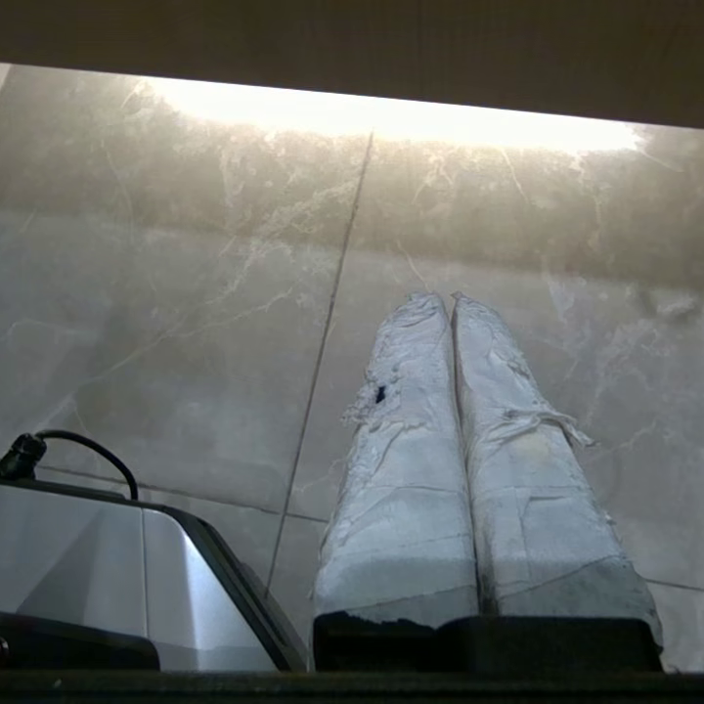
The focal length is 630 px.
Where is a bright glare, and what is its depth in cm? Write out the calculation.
Position in the image: (328, 113)
Endpoints: (152, 97), (641, 142)
Size in the image = sqrt((641 - 152)^2 + (142 - 97)^2) = 491 px
Physical size ≈ 68.2 cm
Distance = focal length * physical size / size in the image = 630 * 68.2 / 491 = 87.5 cm
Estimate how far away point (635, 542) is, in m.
0.66
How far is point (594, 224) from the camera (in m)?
0.79
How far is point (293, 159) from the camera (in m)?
0.85
